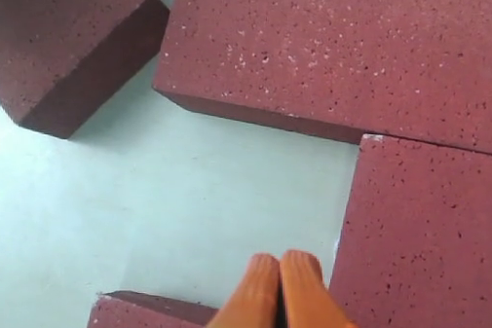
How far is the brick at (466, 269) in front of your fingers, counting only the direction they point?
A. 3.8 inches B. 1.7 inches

A

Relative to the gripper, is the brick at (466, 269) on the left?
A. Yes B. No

B

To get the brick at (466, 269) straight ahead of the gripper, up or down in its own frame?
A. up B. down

B

